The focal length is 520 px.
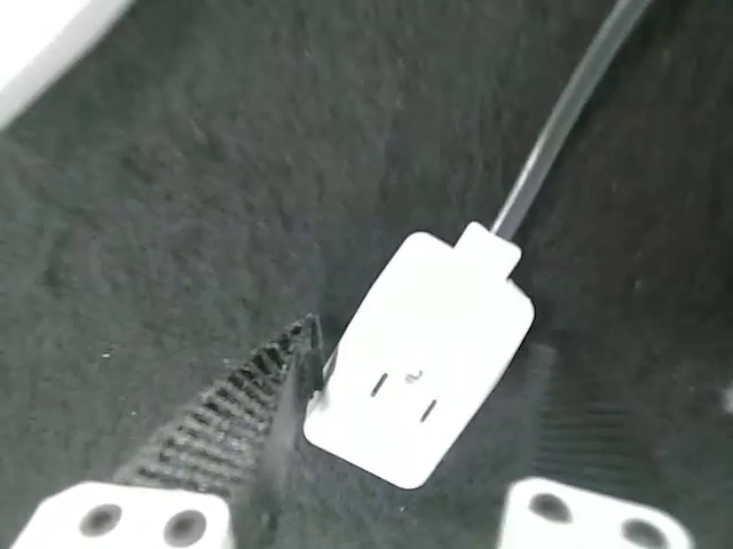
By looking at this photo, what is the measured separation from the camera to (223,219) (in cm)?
11.8

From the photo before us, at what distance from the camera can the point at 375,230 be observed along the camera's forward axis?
0.12 meters

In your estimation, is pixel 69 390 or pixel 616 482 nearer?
pixel 616 482

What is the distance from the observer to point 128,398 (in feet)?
0.45

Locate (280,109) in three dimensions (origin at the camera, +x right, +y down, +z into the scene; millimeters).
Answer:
(-17, -33, 108)

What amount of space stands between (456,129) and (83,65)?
7.9 cm

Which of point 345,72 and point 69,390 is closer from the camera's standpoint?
point 345,72

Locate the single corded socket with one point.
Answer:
(426, 363)

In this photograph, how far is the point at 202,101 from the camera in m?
0.11

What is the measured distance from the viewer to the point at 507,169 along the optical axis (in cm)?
10.9

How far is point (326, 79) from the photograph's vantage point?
0.346 ft

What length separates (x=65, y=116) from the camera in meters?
0.11

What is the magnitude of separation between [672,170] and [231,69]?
92 mm

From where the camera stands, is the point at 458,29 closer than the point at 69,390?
Yes

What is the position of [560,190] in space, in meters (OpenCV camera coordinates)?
(0.042, -0.016, 0.109)

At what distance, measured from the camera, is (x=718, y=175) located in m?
0.10

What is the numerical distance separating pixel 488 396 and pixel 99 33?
117mm

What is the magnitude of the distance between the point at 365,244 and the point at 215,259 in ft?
0.12
